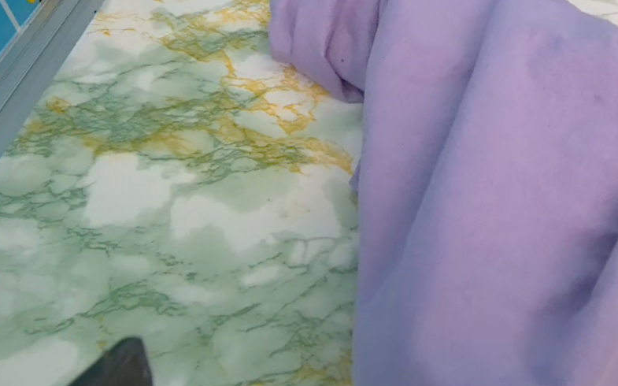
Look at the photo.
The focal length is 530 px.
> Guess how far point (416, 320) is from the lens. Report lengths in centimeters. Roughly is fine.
I'd say 18cm.
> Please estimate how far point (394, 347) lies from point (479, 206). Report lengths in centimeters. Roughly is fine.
That's roughly 6cm.
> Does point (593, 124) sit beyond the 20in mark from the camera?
Nope
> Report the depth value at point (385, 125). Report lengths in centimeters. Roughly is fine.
Looks like 24cm.
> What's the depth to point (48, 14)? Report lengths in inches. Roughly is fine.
It's 18in away.
